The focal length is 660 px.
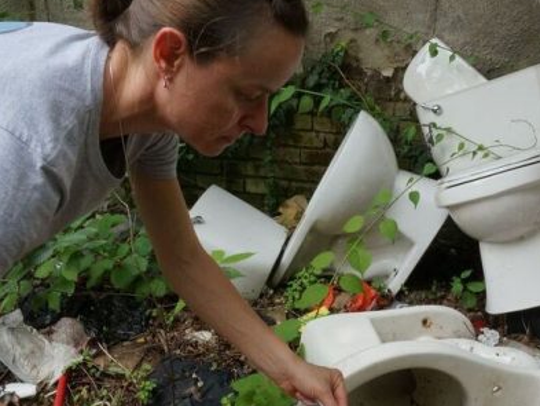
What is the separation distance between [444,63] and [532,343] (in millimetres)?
1105

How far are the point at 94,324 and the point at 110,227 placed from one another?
0.39m

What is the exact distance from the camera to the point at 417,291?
246 centimetres

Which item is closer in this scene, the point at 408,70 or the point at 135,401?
the point at 135,401

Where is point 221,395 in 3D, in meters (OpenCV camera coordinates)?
(-0.15, 0.60, 2.01)

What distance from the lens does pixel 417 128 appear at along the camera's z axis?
107 inches

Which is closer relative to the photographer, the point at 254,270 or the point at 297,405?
the point at 297,405

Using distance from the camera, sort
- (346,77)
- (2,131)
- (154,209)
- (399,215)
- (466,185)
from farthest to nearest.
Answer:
(346,77) > (399,215) > (466,185) > (154,209) > (2,131)

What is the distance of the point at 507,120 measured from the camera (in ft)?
7.68

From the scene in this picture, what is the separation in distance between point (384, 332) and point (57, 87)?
3.67 feet

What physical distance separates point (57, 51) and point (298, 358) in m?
0.73

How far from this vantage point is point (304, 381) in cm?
127

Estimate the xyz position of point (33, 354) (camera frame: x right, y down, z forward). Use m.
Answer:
(-0.81, 0.52, 2.24)

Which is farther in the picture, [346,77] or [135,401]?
[346,77]

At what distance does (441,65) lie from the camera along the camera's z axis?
2572 mm

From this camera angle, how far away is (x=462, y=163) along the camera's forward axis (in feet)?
7.82

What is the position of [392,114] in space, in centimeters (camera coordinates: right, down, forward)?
(53, -38, 288)

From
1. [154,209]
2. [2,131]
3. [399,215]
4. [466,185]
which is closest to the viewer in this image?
[2,131]

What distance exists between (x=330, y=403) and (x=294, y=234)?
115 cm

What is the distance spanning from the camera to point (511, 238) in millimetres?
2167

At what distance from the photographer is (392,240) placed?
242cm

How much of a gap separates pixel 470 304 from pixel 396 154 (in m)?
0.75

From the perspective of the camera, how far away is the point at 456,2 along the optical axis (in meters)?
2.68
